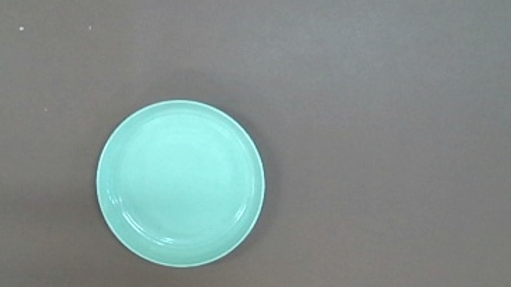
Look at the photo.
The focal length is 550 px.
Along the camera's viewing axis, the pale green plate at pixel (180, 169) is 65.7 centimeters out.
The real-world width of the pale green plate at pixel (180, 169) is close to 19.8 centimeters.
